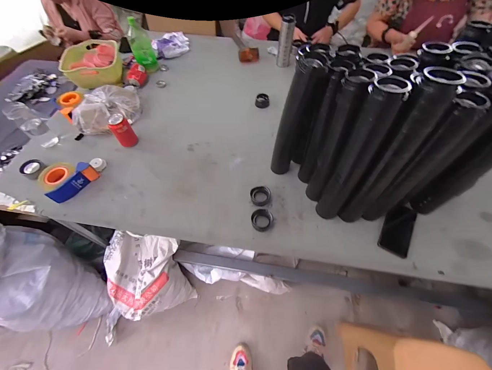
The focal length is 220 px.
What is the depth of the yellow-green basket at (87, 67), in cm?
94.6
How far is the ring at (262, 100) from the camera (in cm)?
94.0
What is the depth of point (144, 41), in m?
0.934
